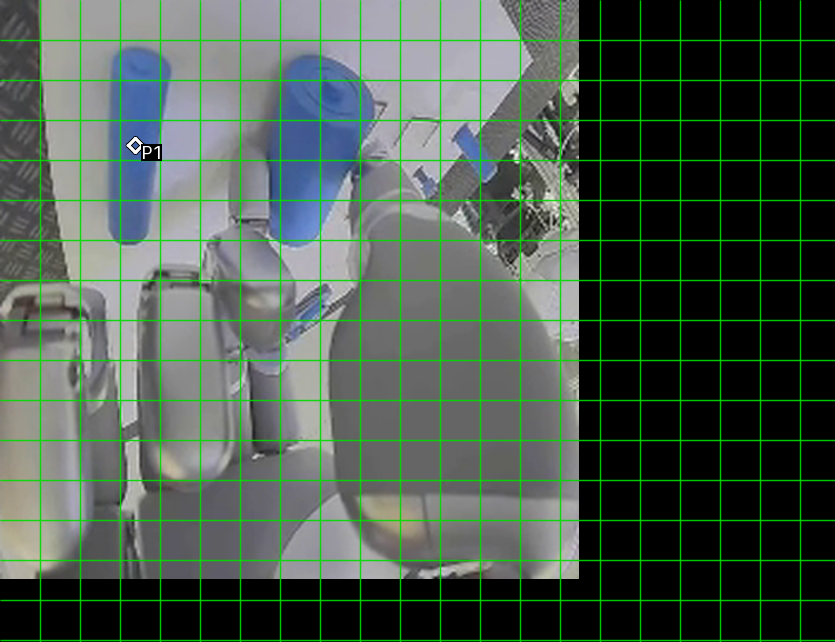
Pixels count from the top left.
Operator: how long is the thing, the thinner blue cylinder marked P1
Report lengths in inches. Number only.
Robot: 2.0
